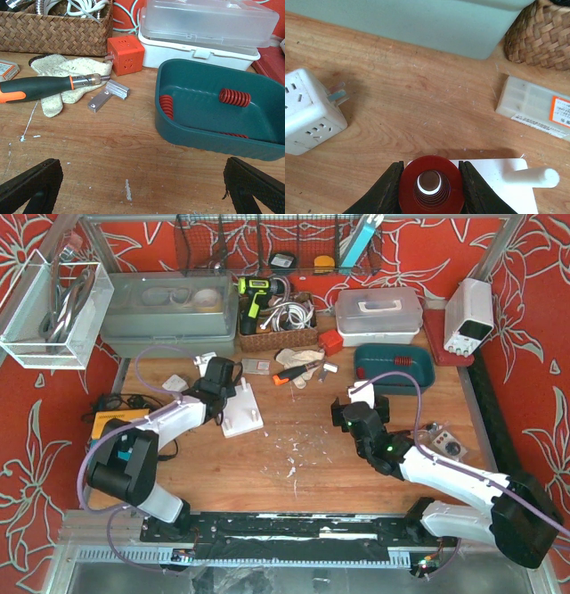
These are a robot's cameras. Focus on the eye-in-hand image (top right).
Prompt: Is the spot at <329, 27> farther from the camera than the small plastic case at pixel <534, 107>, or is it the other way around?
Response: spot at <329, 27>

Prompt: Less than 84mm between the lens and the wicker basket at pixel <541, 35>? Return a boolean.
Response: False

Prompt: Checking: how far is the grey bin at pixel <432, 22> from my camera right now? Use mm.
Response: 190

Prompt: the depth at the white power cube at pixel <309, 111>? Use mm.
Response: 144

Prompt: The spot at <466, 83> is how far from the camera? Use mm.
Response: 226

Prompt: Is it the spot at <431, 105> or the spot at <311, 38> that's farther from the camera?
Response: spot at <311, 38>

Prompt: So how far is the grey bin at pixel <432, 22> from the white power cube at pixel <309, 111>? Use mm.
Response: 149

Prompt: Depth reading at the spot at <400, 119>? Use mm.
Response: 203

